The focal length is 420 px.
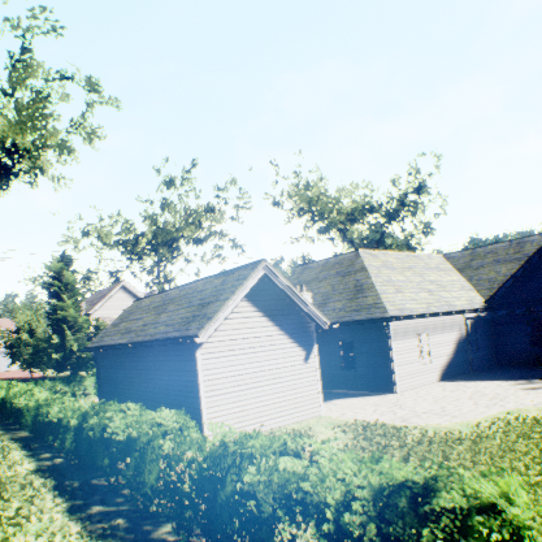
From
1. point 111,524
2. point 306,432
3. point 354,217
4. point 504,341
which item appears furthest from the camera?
point 354,217

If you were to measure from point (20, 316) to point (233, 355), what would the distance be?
22.9m

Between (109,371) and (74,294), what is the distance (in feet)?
99.9

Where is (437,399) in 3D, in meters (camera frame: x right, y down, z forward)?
(6.54, 5.16, 16.41)

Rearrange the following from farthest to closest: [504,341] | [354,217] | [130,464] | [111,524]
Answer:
1. [354,217]
2. [504,341]
3. [130,464]
4. [111,524]

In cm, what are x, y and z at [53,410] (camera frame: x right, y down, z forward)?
(-745, 479, 1331)

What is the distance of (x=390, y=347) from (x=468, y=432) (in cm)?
737

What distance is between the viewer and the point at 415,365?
1976 centimetres

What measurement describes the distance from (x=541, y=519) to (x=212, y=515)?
504cm

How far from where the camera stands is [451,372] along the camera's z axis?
21.8 metres

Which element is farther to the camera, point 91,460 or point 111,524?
point 91,460

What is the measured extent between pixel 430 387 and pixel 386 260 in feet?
31.5

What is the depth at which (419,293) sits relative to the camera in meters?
23.0

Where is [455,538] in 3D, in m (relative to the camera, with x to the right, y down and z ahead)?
(1.42, 2.07, 3.08)

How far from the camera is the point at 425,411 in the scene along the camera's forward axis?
47.7ft

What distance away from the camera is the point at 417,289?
23.6m

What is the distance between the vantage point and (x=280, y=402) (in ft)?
46.4

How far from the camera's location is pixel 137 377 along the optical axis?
15.9 meters

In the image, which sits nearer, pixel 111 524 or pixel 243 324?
pixel 111 524

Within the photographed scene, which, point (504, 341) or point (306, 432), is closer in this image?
point (306, 432)

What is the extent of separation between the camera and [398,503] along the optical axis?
367 cm

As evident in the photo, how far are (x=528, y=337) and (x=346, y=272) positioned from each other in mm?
10564

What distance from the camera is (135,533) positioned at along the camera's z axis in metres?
6.54
